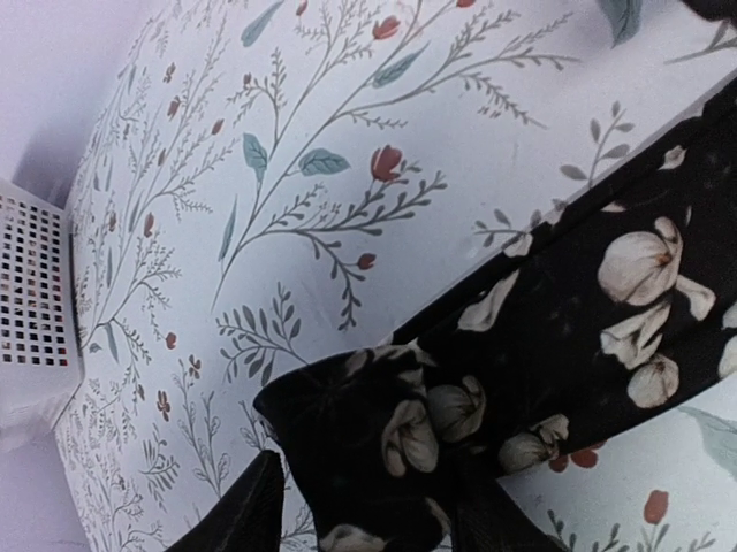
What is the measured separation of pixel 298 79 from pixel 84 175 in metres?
0.33

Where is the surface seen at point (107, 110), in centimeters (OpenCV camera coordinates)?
(-25.3, -15.7, 30.8)

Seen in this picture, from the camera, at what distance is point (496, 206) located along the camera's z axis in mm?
96

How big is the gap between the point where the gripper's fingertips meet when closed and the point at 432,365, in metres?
0.03

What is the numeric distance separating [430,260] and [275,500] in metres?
0.08

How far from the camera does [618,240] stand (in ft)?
0.24

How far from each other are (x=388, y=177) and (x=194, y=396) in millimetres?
137

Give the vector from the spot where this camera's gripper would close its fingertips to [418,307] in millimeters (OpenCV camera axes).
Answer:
(14, -42, 14)

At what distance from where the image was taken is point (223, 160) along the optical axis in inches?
6.60

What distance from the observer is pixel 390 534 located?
0.07 m

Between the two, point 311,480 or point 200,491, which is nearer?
point 311,480

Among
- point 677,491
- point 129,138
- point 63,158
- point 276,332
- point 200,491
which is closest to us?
point 677,491

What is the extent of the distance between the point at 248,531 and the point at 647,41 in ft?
0.49

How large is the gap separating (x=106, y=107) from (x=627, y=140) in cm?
42.3

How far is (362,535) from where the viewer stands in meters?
0.07

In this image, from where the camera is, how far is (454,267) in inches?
4.02

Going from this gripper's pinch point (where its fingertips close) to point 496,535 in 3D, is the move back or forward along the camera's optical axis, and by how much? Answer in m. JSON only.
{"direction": "back", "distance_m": 0.037}

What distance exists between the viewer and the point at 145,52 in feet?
0.87

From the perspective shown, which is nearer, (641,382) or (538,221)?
(641,382)

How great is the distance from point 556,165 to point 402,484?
0.269ft

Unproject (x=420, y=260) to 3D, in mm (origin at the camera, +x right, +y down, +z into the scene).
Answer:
(15, -3, 108)

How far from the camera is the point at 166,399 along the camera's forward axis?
0.613ft

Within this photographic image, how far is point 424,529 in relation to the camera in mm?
68

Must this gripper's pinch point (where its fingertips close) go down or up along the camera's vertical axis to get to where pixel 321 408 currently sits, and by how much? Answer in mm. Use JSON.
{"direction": "up", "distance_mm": 24}

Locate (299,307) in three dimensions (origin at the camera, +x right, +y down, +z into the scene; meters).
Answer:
(-0.022, 0.013, 0.133)

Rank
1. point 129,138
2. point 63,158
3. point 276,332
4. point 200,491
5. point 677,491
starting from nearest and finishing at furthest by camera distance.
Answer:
point 677,491, point 276,332, point 200,491, point 129,138, point 63,158
